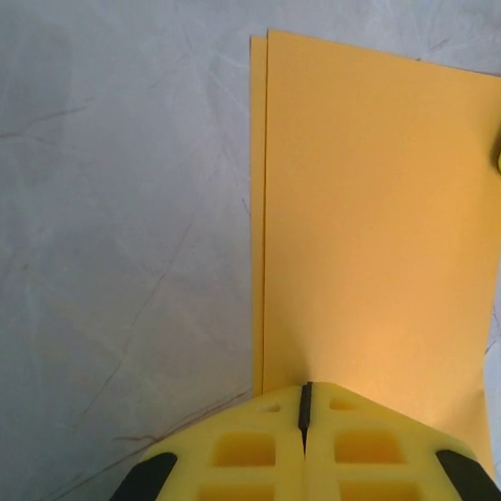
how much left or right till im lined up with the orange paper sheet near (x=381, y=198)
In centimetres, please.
right by 1.8 centimetres
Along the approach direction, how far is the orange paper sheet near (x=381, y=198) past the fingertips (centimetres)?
2.0 centimetres
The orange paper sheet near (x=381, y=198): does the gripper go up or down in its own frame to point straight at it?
up
